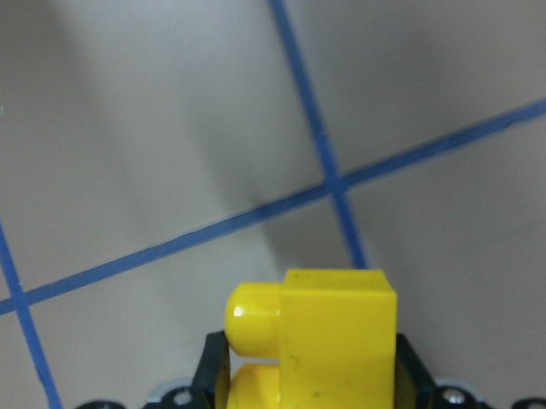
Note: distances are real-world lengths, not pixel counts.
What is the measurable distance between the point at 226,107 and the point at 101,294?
160 mm

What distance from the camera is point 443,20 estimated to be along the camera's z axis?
27.0 centimetres

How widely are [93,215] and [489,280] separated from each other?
0.277 metres

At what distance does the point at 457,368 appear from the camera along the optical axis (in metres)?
0.277

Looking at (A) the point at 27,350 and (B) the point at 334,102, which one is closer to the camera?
(B) the point at 334,102

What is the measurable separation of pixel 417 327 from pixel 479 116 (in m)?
0.148

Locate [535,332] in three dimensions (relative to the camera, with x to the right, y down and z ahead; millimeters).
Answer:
(176, 86, 272)

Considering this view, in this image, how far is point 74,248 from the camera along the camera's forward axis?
0.973 feet

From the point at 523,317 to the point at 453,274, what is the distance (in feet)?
0.178

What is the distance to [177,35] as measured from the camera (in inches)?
11.24

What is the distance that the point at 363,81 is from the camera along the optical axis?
276mm

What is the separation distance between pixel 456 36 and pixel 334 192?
0.427 feet

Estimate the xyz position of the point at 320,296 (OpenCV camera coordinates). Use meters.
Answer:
(0.016, 0.030, 0.135)

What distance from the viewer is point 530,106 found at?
0.267m

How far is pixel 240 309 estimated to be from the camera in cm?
14.6

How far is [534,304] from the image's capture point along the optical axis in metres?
0.271

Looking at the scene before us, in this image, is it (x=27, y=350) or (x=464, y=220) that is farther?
(x=27, y=350)

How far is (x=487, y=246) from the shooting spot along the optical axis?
272 mm

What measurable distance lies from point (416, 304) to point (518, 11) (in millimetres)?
205

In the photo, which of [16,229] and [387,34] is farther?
[16,229]

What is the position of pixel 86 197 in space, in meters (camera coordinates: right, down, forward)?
(-0.133, -0.005, 0.295)
